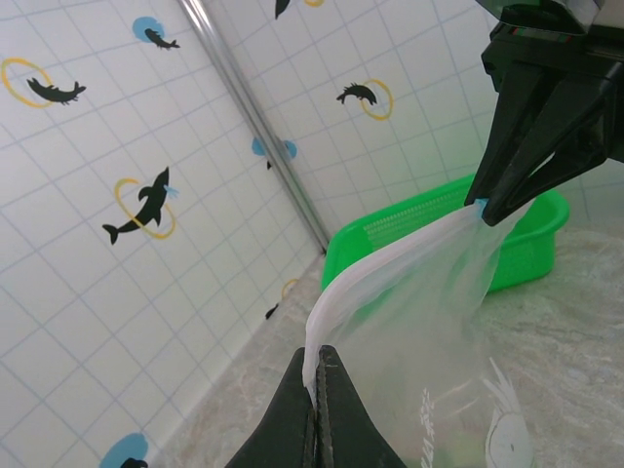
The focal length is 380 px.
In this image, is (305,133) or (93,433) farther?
(305,133)

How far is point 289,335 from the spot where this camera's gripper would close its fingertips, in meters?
0.658

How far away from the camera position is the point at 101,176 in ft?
2.106

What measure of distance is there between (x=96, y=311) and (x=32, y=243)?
138 mm

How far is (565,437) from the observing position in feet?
1.189

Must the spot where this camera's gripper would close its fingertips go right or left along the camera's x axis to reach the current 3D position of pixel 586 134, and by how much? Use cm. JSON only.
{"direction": "right", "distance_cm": 14.4}

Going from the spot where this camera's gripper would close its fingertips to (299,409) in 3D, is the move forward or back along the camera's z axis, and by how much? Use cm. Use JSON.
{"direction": "back", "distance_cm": 3.1}

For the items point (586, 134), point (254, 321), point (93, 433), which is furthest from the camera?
point (254, 321)

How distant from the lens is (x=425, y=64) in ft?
2.179

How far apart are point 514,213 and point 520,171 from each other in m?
0.044

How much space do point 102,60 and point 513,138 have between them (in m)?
0.712

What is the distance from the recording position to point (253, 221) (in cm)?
87.2

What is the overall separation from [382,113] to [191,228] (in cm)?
44.1

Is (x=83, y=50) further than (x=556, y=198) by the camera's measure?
Yes

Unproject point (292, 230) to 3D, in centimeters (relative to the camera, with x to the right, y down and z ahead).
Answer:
(-4.7, -1.3, 96.3)

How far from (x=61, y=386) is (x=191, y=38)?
702mm

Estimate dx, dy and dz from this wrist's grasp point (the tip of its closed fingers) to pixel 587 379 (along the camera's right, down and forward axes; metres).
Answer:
(0.290, 0.119, 0.303)

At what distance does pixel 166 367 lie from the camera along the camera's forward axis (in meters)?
0.681

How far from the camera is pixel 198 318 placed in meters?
0.741

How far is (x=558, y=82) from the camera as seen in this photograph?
19.3 centimetres

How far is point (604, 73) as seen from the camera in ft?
0.567

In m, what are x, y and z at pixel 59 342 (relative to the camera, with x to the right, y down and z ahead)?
(-0.376, 0.160, 0.566)

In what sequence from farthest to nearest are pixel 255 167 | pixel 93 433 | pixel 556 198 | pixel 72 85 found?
pixel 255 167 > pixel 72 85 > pixel 93 433 > pixel 556 198

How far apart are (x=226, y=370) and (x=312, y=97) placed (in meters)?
0.583

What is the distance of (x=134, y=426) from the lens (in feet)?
2.053

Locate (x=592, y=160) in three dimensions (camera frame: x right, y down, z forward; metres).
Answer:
(0.155, -0.041, 0.208)

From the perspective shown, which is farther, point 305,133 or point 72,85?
point 305,133
